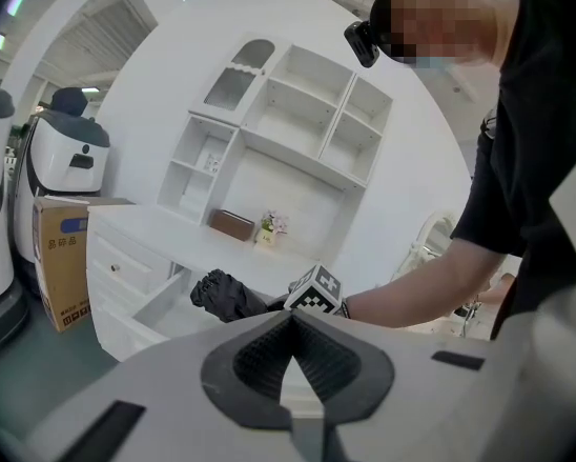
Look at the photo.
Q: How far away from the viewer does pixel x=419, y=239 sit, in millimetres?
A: approximately 1099 millimetres
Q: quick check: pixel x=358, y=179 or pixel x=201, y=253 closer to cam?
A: pixel x=201, y=253
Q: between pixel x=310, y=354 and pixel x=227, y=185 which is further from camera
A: pixel x=227, y=185
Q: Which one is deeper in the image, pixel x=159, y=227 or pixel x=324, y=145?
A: pixel x=324, y=145
